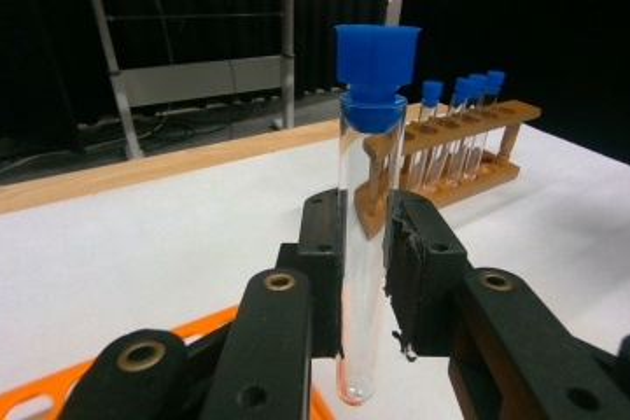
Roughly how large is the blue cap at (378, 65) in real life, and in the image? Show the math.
Physical size ≈ 1.6 cm
Opposite edges: (378, 25), (378, 132)
Apparent size = 132 − 25 = 107 px
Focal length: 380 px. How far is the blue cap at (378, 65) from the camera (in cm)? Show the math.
Distance from the camera = focal length × physical size ÷ apparent size = 380 × 1.6 ÷ 107 = 5.7 cm
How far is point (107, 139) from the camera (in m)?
1.878
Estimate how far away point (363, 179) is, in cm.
7.1
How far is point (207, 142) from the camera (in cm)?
188.8
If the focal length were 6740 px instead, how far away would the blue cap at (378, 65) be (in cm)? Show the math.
Distance from the camera = focal length × physical size ÷ apparent size = 6740 × 1.6 ÷ 107 = 100.8 cm
